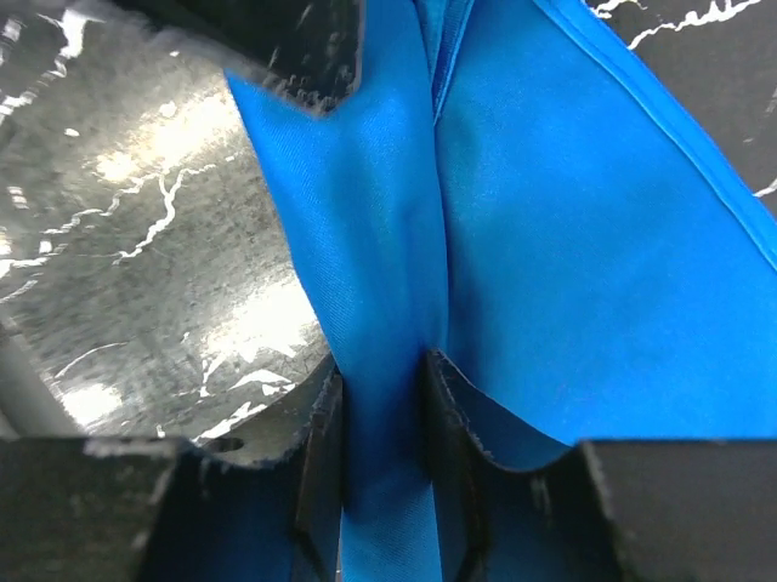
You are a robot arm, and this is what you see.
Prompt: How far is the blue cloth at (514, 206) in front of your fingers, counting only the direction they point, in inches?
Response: 1.1

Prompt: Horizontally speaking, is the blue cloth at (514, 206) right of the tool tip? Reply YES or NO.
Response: YES

